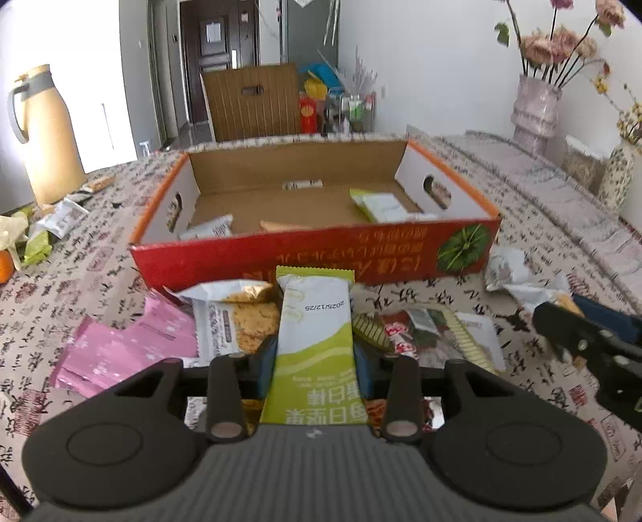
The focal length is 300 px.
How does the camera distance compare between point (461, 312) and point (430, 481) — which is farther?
point (461, 312)

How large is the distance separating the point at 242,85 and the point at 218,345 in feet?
3.73

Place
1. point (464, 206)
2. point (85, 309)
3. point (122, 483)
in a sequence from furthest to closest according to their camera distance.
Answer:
point (464, 206) → point (85, 309) → point (122, 483)

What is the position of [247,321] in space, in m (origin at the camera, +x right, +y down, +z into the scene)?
(-0.046, 0.036, 0.199)

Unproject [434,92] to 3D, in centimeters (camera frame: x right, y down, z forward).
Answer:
(56.2, -83.4, 116.8)

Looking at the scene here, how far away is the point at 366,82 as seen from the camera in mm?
1911

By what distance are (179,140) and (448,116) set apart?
3224mm

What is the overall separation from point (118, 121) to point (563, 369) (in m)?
3.02

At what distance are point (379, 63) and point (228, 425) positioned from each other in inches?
84.95

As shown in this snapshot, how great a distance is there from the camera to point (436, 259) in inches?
10.10

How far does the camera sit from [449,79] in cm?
102.3

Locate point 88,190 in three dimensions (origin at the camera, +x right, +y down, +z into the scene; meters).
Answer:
(-0.452, -0.155, 0.454)

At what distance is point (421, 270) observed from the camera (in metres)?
0.27

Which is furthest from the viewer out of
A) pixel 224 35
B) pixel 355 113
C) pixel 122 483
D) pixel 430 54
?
pixel 224 35

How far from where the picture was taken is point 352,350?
11.6cm

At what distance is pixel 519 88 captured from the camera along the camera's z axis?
0.53 metres

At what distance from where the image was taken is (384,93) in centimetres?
167.5

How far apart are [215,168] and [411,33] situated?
4.956 ft

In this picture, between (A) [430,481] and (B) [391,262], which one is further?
(B) [391,262]

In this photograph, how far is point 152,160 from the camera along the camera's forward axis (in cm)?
57.6

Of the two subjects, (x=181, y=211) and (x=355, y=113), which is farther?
(x=355, y=113)

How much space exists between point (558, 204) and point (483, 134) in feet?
1.24

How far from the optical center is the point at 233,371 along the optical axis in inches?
3.37
